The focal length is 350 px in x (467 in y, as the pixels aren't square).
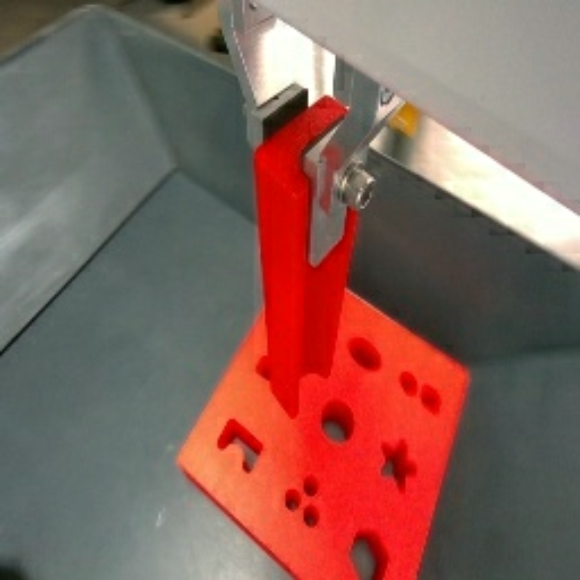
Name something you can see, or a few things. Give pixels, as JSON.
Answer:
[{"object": "board", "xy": [340, 431]}]

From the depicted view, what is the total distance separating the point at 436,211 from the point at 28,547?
502mm

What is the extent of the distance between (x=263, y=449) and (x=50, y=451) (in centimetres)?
24.6

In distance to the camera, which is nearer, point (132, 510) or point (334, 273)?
point (334, 273)

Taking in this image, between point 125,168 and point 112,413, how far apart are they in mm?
283

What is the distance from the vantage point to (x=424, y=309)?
1.489 ft

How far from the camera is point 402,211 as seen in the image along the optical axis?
413 millimetres

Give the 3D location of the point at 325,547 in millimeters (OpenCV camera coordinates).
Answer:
(38, 175, 318)

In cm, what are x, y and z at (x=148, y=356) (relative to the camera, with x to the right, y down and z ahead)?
(-17.1, 6.4, 44.7)

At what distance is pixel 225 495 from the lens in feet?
1.096

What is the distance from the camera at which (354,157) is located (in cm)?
12.0

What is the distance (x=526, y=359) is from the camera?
0.398 m

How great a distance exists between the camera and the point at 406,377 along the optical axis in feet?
1.302

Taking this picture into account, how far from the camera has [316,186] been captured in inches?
4.97

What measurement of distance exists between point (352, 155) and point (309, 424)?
283mm

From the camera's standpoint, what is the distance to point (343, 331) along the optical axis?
412 millimetres

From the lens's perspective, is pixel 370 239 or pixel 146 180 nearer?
pixel 370 239

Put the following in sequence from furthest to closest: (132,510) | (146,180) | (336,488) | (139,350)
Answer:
(146,180), (139,350), (132,510), (336,488)
